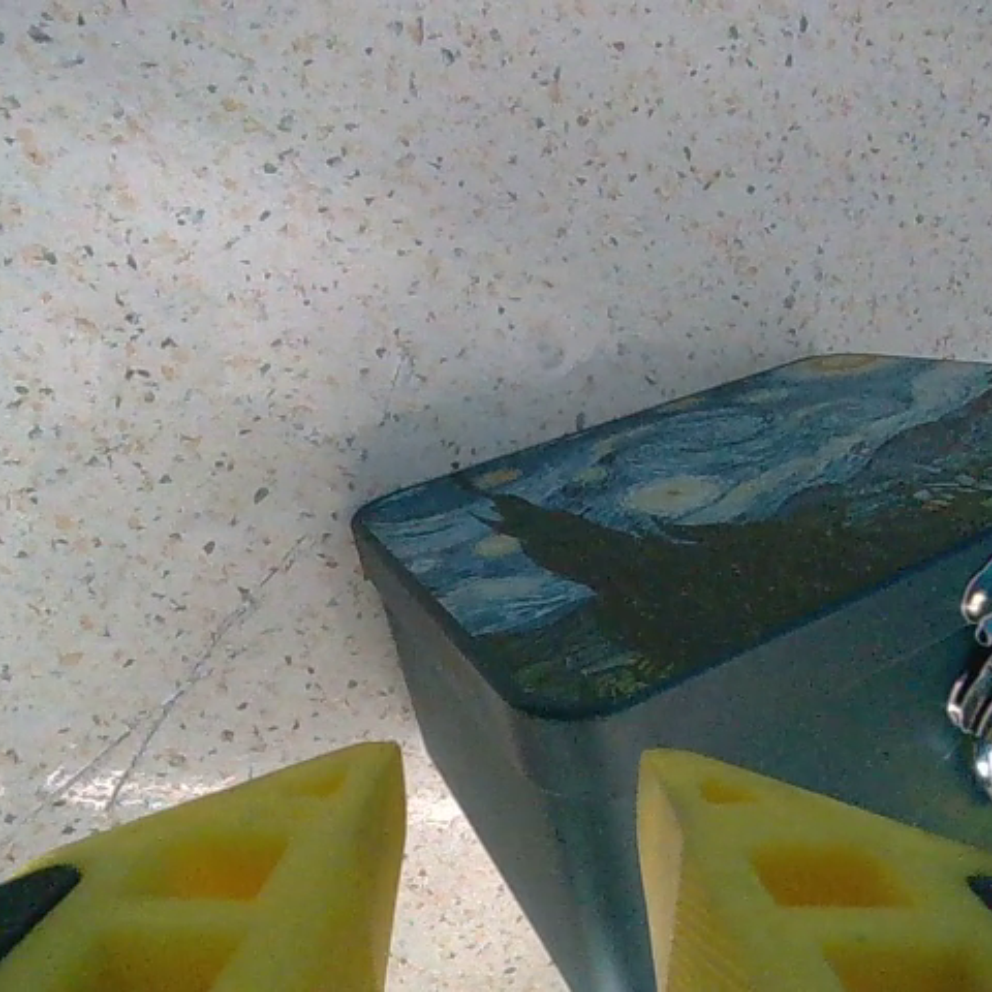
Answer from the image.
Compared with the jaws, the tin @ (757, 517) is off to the right.
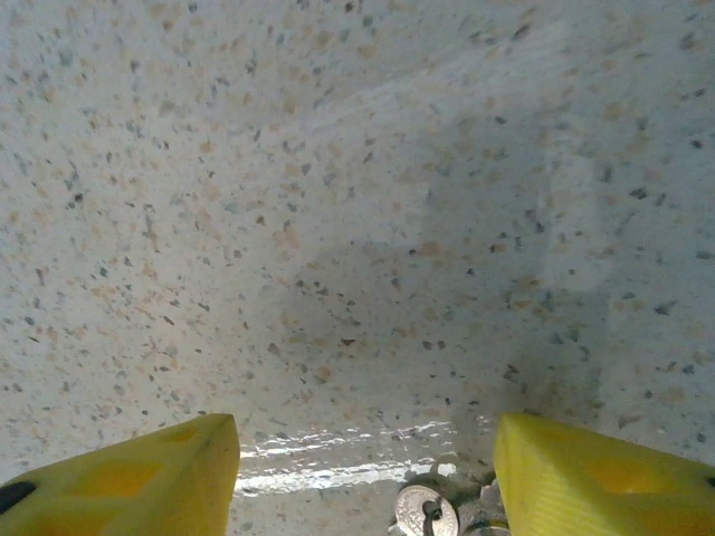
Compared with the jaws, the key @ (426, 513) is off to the right.
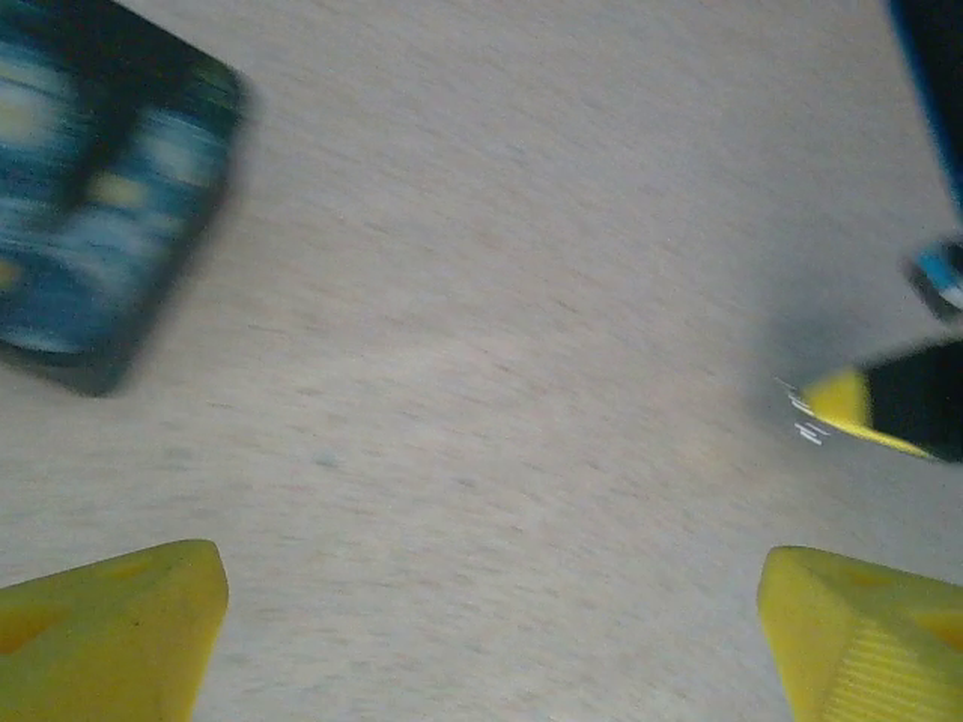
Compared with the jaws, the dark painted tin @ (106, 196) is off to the left.
